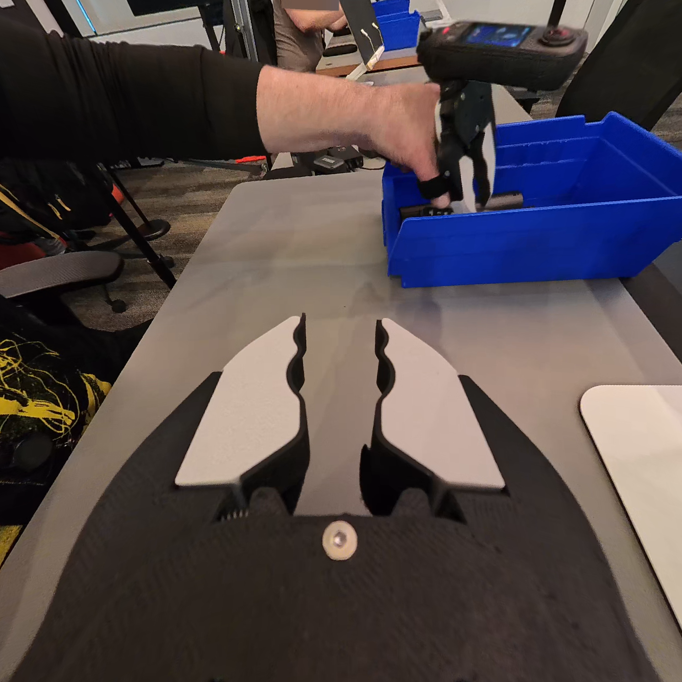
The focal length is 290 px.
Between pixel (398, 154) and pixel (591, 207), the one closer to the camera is pixel (591, 207).
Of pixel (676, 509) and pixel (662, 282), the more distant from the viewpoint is pixel (662, 282).
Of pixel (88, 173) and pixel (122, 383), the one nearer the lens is pixel (122, 383).
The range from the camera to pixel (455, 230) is eleven inches.
